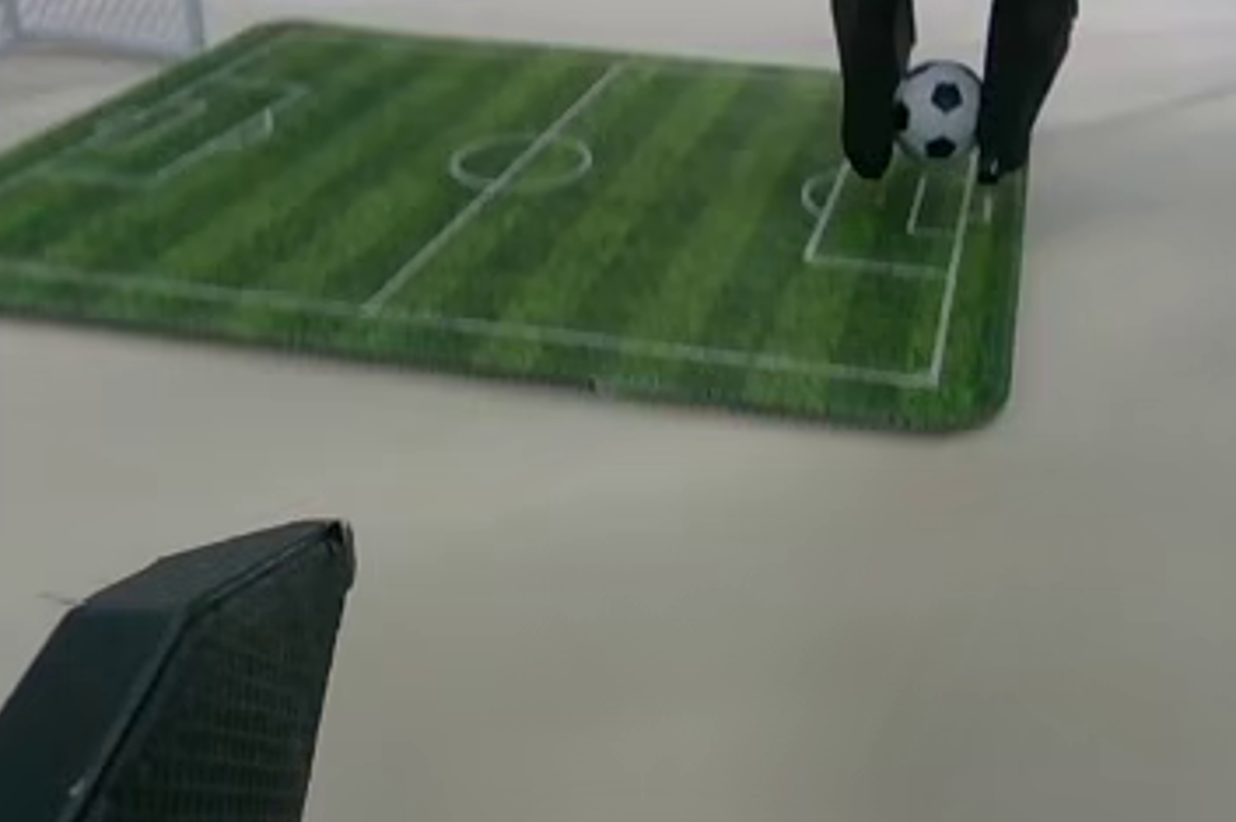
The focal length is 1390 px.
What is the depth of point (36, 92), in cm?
36.2
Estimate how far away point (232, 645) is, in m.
0.079
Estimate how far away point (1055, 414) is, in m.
0.232
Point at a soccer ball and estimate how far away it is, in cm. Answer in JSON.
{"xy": [940, 99], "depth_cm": 32.1}
